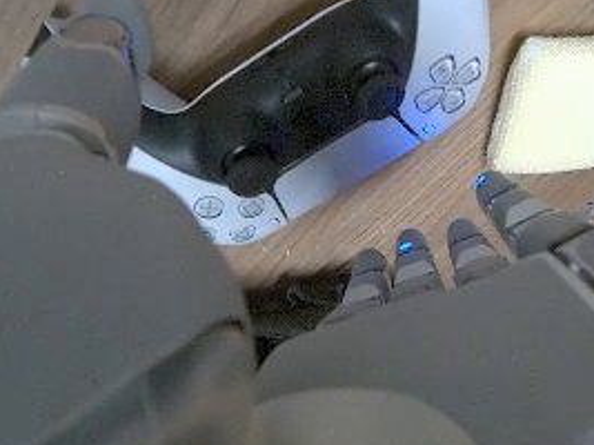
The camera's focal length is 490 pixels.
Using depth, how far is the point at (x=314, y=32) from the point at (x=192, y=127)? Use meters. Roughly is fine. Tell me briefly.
The straight-line distance between the point at (x=314, y=32) and the point at (x=192, y=127) is 0.05 meters.

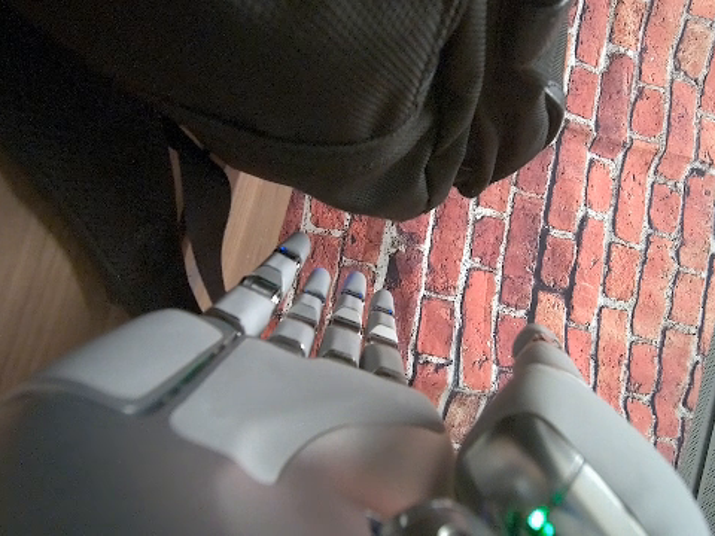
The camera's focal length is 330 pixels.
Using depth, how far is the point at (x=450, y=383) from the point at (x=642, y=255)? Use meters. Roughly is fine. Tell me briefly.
The straight-line distance between the point at (x=450, y=383) and the point at (x=642, y=255) is 0.43 meters.

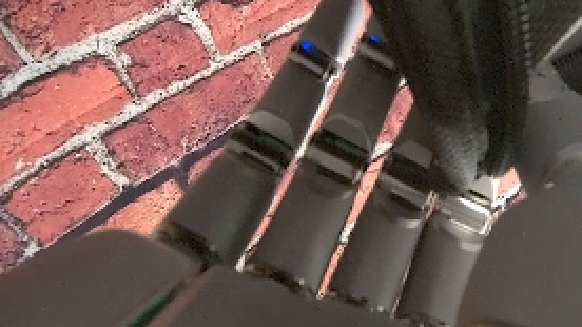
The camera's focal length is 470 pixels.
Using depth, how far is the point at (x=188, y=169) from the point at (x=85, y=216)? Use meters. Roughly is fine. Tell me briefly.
The straight-line distance between the point at (x=188, y=169) and the point at (x=85, y=216) is 0.11 meters.

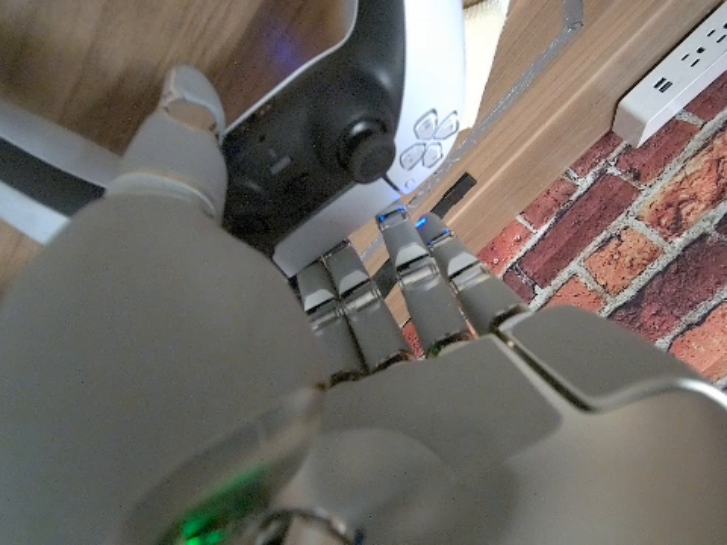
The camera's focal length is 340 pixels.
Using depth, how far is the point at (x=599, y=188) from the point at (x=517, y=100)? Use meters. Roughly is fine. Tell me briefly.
The straight-line distance between the point at (x=599, y=188) and the point at (x=517, y=100) is 0.29 meters.

